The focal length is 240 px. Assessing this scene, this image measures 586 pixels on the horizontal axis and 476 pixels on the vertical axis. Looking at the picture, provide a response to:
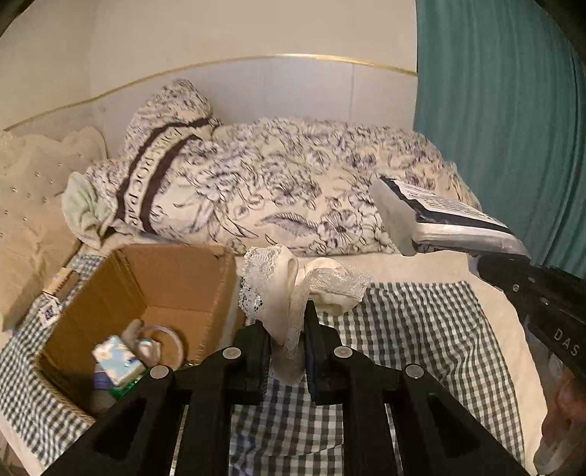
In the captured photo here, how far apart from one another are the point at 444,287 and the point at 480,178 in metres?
1.185

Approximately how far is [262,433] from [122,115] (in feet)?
5.768

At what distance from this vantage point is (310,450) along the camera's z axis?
204 mm

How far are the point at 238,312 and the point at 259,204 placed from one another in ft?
0.867

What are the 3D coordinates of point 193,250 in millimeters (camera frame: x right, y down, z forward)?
(-145, 17, 324)

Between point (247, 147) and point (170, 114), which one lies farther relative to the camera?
point (170, 114)

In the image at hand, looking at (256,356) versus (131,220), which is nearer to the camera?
(256,356)

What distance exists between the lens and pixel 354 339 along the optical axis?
366 mm

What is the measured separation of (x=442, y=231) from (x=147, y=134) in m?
0.720

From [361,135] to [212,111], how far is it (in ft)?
2.149

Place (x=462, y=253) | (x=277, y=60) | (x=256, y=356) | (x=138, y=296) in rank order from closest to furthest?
(x=256, y=356), (x=138, y=296), (x=462, y=253), (x=277, y=60)

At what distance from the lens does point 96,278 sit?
0.882 feet

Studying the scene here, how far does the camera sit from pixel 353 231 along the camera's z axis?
20.58 inches

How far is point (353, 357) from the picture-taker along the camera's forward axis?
75 millimetres

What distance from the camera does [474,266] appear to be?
0.467 feet

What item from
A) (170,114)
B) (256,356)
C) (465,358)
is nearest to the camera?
(256,356)

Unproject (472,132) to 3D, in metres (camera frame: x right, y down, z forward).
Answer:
(1.045, -0.622, 0.976)

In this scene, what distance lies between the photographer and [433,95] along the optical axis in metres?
0.926

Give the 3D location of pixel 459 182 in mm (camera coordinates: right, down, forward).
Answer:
(549, -188, 624)

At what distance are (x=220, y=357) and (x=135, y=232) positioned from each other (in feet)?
2.318

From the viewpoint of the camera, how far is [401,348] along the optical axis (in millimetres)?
343

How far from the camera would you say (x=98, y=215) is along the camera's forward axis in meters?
0.558

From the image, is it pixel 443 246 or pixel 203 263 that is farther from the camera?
pixel 203 263
